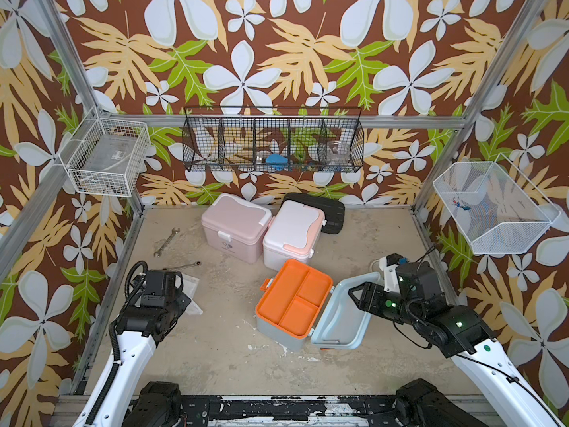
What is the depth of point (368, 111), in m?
0.944
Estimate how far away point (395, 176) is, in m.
1.153
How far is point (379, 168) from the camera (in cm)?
112.6
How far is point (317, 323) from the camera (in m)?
0.784
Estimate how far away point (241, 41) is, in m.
0.789
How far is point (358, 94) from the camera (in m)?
0.900
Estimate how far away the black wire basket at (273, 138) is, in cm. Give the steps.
Opposite edges: (273, 106), (273, 171)
Actual size ≈ 21.1 cm
Apparent size = 171 − 106 = 65 px
Focal length ≈ 290 px
Depth = focal length × actual size / apparent size = 290 × 21.1 / 65 = 94.1 cm
